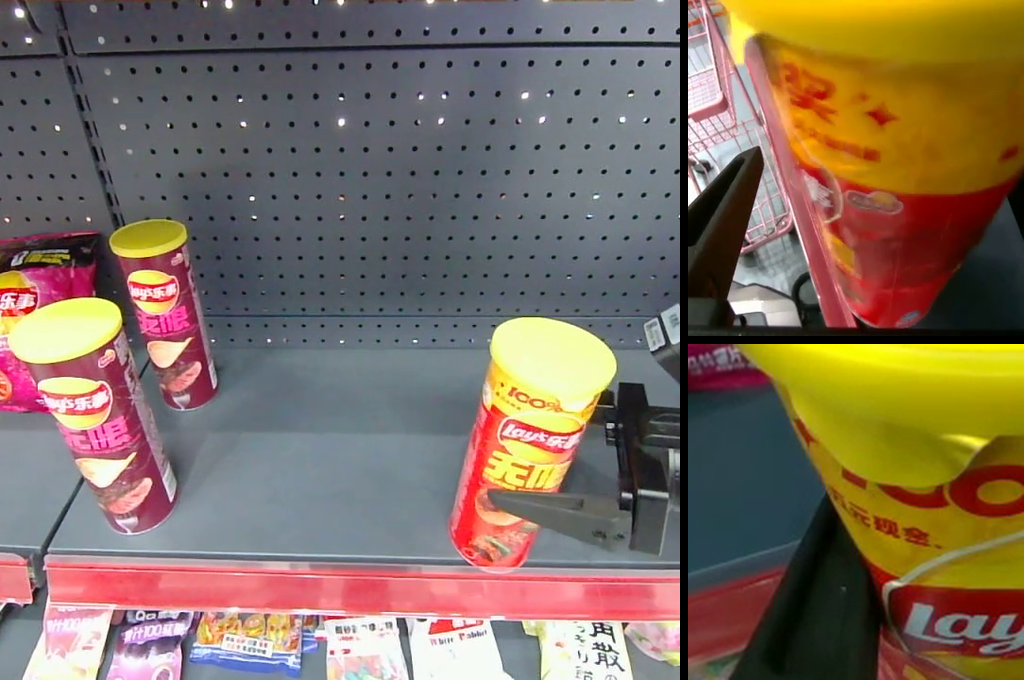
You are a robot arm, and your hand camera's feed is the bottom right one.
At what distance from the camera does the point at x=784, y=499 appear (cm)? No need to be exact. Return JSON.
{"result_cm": 37}
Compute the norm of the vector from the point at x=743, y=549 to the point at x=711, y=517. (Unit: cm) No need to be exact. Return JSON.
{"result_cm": 3}
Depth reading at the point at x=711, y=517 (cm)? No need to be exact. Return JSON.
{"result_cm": 37}
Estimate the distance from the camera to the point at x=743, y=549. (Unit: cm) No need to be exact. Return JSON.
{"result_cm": 35}
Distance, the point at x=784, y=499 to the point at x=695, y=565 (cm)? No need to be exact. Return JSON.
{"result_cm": 6}
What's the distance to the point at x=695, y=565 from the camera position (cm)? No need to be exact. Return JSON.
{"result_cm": 35}
